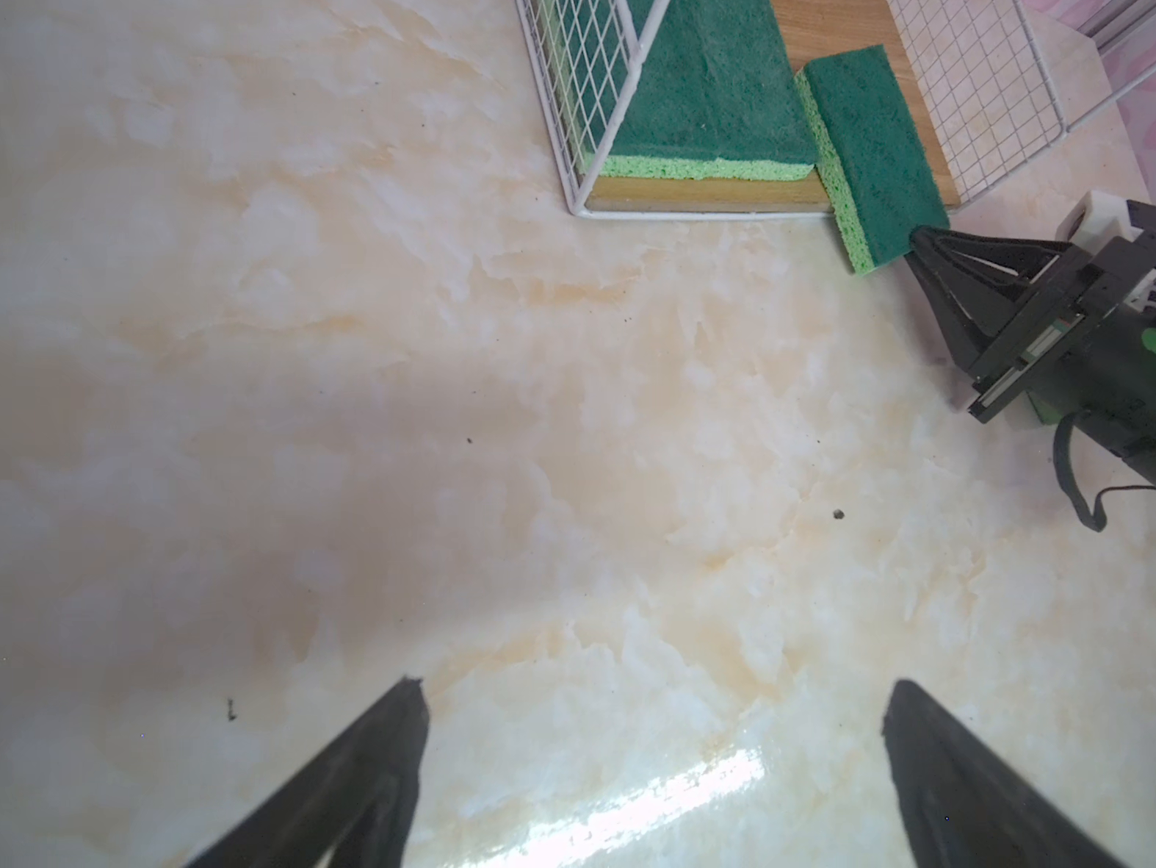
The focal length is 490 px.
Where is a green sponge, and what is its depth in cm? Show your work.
Pixel: (878, 177)
Endpoints: (833, 55), (904, 253)
Size in the image = √((904 - 833)² + (253 - 55)²) = 210 px
Real size ≈ 12.1 cm
Distance from the camera = focal length · real size / size in the image = 490 · 12.1 / 210 = 28.2 cm
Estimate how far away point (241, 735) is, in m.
0.15
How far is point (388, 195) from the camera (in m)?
0.21
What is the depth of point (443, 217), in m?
0.21
